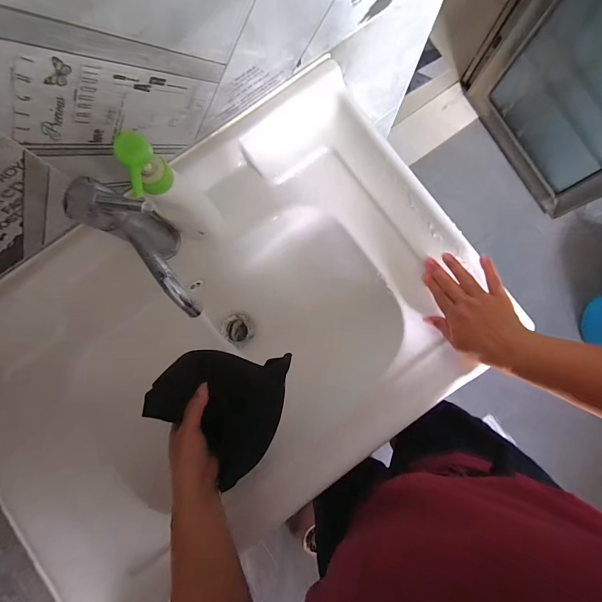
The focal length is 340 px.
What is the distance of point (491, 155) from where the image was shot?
50.82 inches

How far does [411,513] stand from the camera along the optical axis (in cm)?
34.6

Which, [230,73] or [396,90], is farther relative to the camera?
[396,90]

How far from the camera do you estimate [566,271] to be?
142.9 centimetres

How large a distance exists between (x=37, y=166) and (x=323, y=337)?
443 millimetres

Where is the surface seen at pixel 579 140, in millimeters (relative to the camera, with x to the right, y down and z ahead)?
(889, -511, 1072)

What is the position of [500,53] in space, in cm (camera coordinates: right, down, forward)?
(68.4, -84.8, 115.1)

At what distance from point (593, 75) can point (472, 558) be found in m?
1.243

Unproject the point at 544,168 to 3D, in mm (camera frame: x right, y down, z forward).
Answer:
(899, -492, 1244)

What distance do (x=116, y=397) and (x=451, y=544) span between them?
0.496 meters

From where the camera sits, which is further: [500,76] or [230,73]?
[500,76]

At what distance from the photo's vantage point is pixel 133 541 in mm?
484

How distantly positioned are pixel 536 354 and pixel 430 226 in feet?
0.702

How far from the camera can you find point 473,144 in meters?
1.281

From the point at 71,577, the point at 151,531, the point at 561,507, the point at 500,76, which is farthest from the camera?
the point at 500,76

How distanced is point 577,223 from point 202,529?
160.6cm

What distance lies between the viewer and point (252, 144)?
19.02 inches

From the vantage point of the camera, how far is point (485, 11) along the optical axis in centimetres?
157.5

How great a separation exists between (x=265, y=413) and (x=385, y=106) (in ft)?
2.259

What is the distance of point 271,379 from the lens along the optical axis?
1.447 ft

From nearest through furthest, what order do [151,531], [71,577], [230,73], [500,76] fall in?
[230,73] < [71,577] < [151,531] < [500,76]

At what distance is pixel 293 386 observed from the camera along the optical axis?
1.899 feet

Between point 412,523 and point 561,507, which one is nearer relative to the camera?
point 561,507
